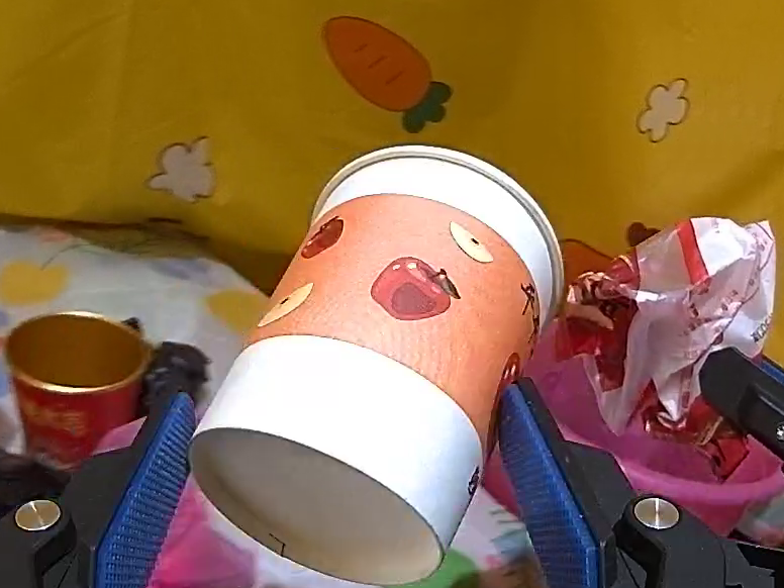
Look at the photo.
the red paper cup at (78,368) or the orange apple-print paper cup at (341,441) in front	the orange apple-print paper cup
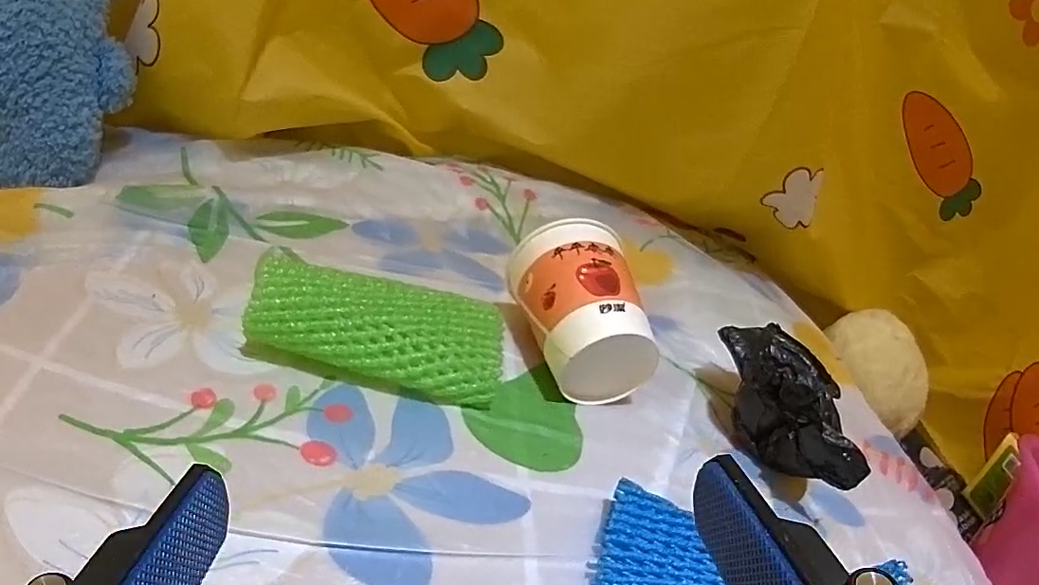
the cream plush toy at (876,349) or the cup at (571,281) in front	the cup
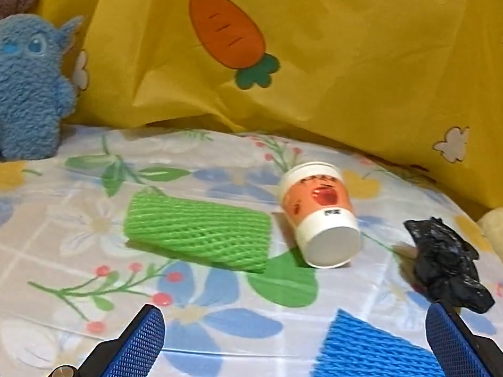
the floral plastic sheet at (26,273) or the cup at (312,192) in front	the floral plastic sheet
